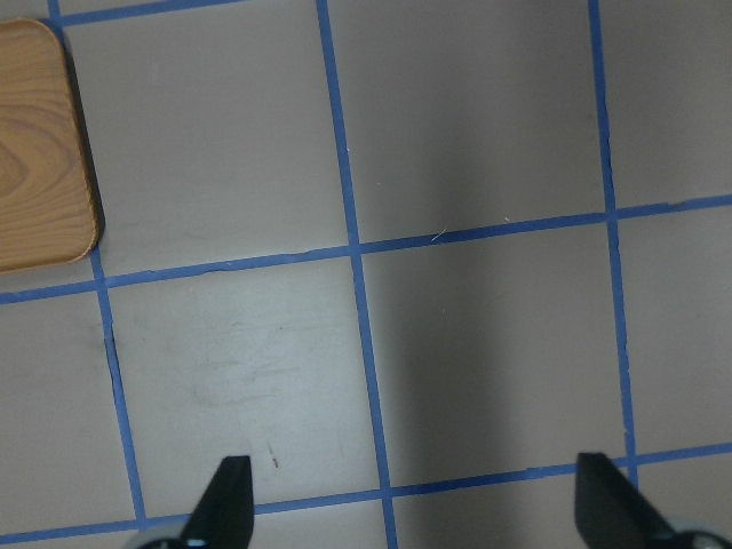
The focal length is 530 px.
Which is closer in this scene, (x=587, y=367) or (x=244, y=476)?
(x=244, y=476)

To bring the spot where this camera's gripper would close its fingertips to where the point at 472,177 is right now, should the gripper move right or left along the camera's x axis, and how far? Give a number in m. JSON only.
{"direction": "right", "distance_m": 0.082}

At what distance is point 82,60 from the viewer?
1.566 ft

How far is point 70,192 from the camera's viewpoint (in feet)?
1.59

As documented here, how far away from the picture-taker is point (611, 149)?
0.48 meters

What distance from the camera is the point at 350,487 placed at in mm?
513

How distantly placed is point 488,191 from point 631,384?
231 mm

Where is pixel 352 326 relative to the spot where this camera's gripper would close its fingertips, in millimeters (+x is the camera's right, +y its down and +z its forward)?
(-29, -8, 339)

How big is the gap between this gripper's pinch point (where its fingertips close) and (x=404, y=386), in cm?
34.8

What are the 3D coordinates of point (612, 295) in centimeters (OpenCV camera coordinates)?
(22.7, 2.1, 49.7)

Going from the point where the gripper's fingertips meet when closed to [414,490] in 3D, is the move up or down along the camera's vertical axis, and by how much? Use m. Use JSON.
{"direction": "down", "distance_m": 0.152}

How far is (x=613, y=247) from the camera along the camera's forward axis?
494 mm

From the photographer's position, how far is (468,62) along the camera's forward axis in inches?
18.83

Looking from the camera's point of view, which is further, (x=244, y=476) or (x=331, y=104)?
(x=331, y=104)

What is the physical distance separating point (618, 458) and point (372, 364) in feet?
0.84

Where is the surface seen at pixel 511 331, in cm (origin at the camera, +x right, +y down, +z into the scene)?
(13.3, 5.4, 50.0)

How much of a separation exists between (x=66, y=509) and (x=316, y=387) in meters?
0.27

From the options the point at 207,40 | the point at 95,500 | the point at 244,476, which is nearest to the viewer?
the point at 244,476

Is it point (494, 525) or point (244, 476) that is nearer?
point (244, 476)

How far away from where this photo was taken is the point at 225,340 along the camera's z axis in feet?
1.64

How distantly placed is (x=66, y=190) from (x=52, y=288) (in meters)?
0.09

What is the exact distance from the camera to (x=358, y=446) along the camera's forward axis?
0.51 metres

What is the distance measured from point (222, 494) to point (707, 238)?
515 millimetres

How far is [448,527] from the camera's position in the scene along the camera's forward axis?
1.698 feet

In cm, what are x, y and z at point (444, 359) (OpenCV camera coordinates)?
(7.0, 8.2, 50.3)

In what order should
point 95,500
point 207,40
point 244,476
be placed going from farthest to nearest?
point 95,500 → point 207,40 → point 244,476

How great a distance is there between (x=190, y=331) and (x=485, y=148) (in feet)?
1.06
